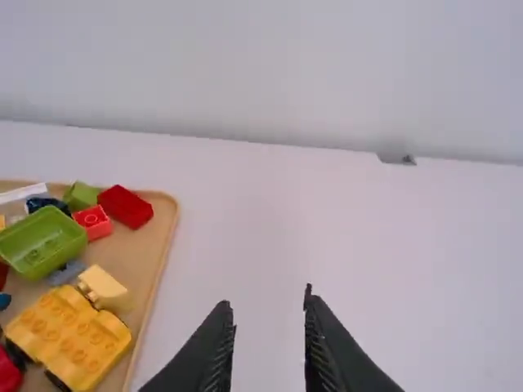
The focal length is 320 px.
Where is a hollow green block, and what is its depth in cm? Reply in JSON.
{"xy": [41, 246], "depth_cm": 30.7}
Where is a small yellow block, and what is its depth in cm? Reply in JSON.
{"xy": [109, 291], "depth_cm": 28.8}
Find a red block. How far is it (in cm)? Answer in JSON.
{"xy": [125, 207], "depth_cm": 38.1}
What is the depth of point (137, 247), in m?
0.364
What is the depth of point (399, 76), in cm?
51.9
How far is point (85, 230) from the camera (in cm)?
31.8
